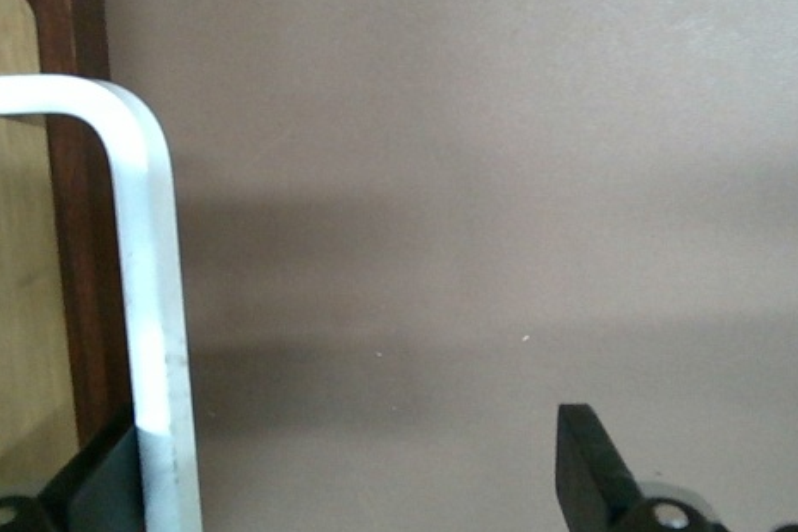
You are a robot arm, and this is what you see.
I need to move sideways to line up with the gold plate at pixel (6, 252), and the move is 7 centimetres left.
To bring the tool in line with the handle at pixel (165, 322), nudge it left.
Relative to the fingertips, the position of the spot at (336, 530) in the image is lower.
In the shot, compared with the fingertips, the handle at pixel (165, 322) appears higher.
